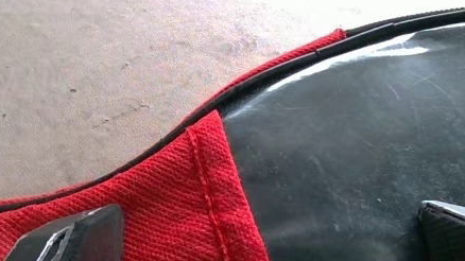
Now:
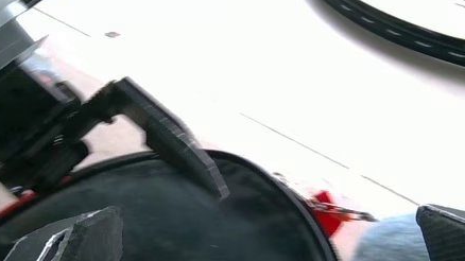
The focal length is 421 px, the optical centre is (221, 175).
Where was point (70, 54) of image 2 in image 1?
out of view
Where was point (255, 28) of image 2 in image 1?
out of view
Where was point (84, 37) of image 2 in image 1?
out of view
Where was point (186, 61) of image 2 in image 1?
out of view
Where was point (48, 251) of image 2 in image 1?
on the gripper
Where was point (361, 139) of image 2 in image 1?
out of view
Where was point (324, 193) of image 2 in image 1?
out of view
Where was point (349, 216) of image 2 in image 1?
out of view
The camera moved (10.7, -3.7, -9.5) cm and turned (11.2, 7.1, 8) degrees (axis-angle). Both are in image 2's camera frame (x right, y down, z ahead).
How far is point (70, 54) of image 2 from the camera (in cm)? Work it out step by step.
In image 1: out of view, so can't triangulate
Depth ≈ 31.8 cm
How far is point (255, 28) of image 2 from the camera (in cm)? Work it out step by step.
In image 1: out of view, so can't triangulate
Depth ≈ 33.2 cm
